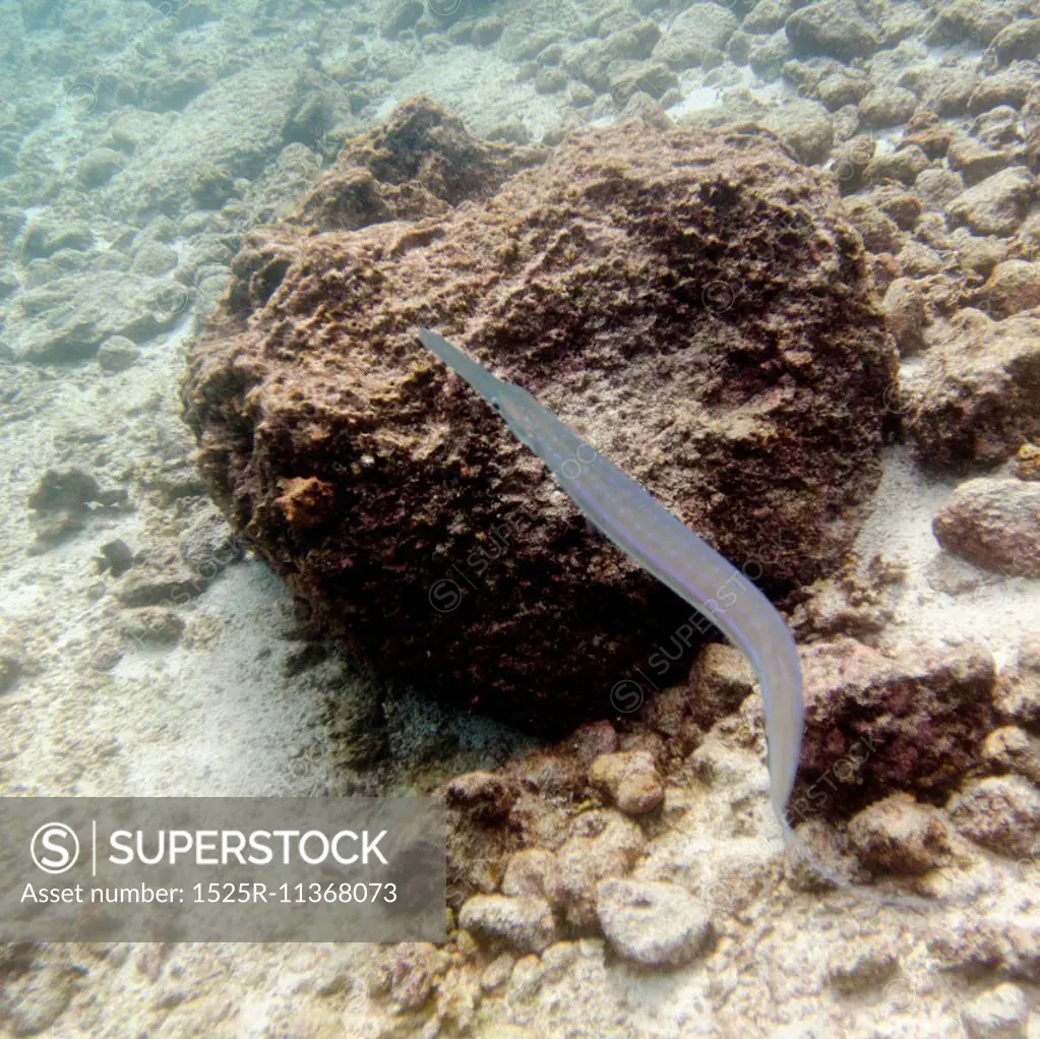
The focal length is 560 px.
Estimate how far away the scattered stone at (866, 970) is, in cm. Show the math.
Endpoints: (827, 967), (897, 967)
Physical size ≈ 29.0 cm
Apparent size = 897 - 827 = 70 px
Depth = focal length · physical size / apparent size = 560 · 29.0 / 70 = 232.0 cm
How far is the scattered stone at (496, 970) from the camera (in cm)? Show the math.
Endpoints: (510, 954), (485, 991)
Physical size ≈ 23.3 cm
Apparent size = √((510 - 485)² + (991 - 954)²) = 45 px
Depth = focal length · physical size / apparent size = 560 · 23.3 / 45 = 290.0 cm
